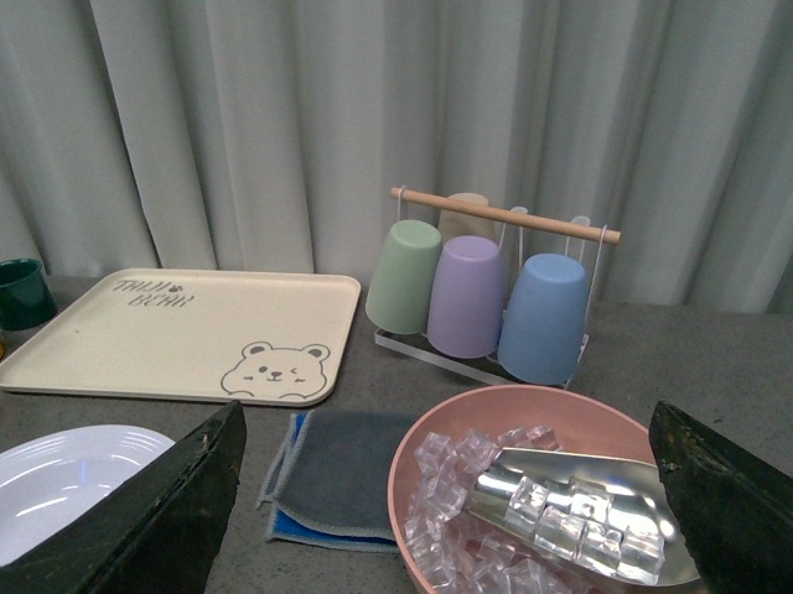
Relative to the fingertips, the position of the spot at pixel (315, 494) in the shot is lower.
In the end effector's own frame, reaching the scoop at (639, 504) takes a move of 139mm to the right, 185mm down and 121mm forward.
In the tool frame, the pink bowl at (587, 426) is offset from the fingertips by 138mm to the right, 202mm down and 205mm forward.
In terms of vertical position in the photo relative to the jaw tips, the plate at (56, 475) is further down.
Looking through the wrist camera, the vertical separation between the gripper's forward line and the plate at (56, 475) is 263mm down.
